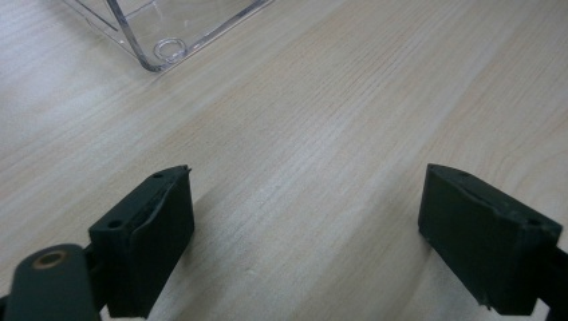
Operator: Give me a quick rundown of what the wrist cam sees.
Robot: A pale wood-grain surface fills most of the view, with two dark gripper fingers coming in from the lower left and right. Part of a clear plastic item with a small round ring on it shows at the top left. The space between the fingers is empty.
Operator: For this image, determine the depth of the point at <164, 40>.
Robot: 5.9 inches
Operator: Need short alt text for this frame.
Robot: Open robot gripper over a light wood-grain surface with a transparent plastic object near the top edge.
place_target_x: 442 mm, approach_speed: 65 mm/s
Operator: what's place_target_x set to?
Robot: 442 mm
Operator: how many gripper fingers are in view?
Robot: Two
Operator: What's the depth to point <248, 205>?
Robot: 4.3 inches
